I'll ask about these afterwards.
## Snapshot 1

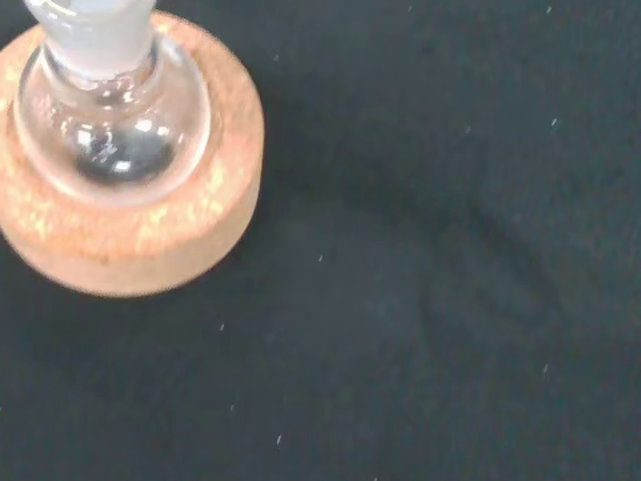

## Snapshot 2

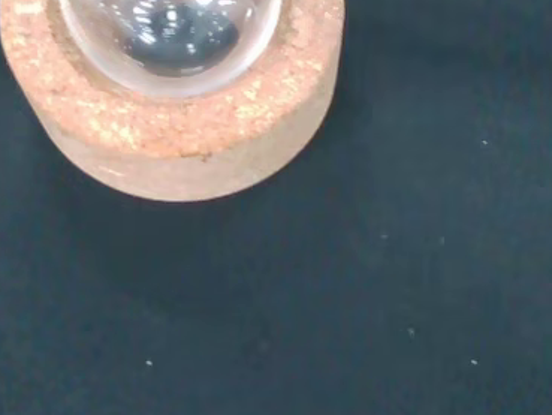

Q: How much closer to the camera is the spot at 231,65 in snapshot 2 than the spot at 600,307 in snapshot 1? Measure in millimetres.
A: 57 mm
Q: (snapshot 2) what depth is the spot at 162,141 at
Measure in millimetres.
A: 207 mm
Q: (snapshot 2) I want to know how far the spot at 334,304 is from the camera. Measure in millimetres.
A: 229 mm
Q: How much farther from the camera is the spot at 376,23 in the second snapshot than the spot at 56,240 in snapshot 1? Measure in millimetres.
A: 41 mm
